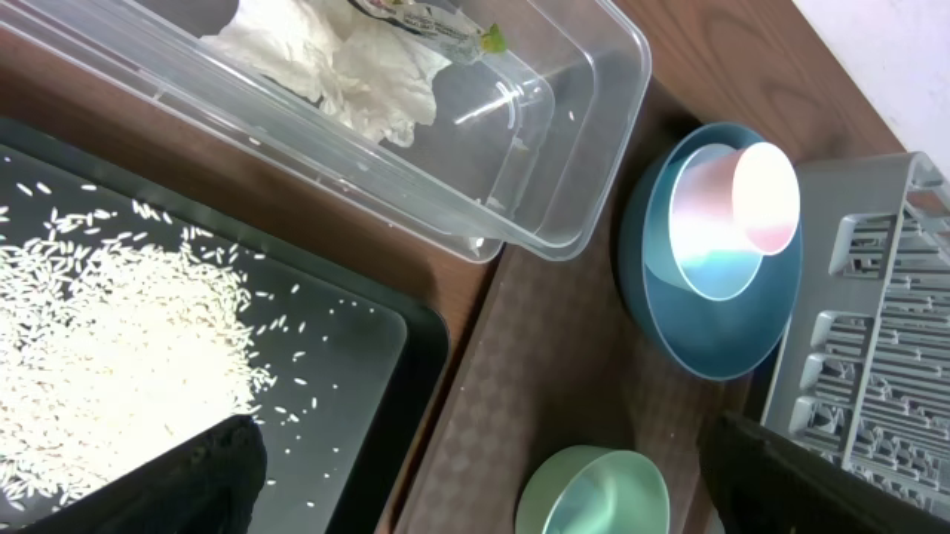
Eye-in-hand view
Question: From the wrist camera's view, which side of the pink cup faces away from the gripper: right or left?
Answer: Right

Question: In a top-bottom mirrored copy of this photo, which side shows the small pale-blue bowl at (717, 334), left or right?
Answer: Right

